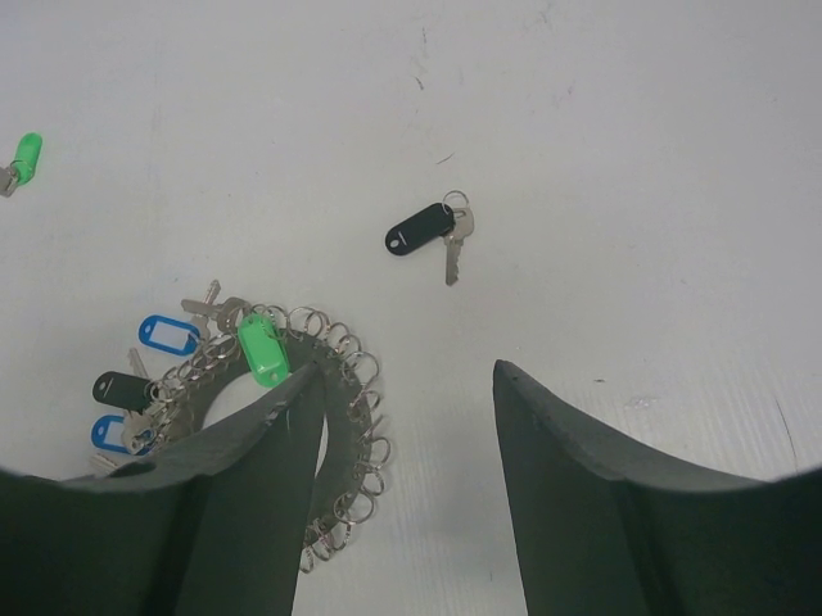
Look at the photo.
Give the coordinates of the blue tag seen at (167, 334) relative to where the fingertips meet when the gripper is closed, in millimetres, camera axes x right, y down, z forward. (-166, -4, 191)
